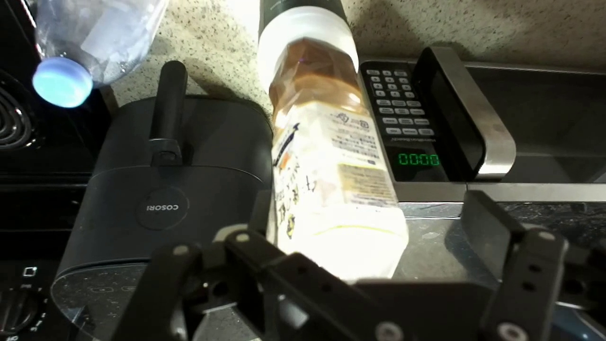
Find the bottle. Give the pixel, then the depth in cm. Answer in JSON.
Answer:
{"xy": [334, 166], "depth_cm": 18.1}

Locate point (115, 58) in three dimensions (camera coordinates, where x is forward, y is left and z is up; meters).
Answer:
(0.265, 0.145, 0.086)

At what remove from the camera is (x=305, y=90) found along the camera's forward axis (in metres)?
0.218

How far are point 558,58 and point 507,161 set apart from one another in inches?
13.66

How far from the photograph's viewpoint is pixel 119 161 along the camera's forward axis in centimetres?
44.9

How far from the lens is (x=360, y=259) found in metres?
0.178

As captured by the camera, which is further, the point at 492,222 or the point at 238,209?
the point at 238,209

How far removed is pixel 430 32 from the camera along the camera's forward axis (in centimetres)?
50.2

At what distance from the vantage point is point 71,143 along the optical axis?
537 mm

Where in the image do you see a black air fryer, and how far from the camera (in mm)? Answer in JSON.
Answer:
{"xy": [184, 208], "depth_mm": 408}

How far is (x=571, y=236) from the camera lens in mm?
406

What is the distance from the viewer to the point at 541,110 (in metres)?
0.447

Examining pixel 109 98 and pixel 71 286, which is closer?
pixel 71 286

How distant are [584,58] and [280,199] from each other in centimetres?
62.2

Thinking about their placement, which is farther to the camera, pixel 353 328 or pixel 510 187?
pixel 510 187

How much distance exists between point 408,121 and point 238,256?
1.091ft

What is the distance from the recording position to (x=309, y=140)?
192 mm

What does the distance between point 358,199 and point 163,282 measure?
10.2 cm

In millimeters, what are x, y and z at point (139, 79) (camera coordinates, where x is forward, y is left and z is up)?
(522, 249, 138)
